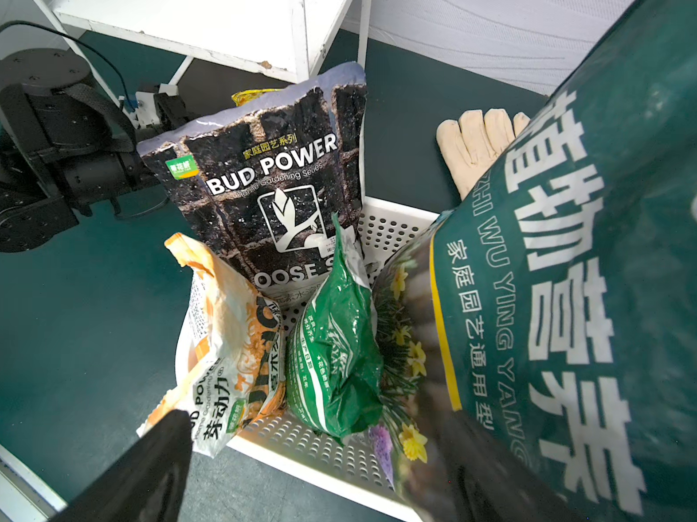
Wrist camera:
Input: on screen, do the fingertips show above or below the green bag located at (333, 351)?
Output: Below
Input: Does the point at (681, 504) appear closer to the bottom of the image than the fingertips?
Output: Yes
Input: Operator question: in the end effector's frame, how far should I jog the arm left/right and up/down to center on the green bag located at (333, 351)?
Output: 0.014m to the right and 0.047m down
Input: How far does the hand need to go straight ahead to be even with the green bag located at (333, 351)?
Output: About 0.085m
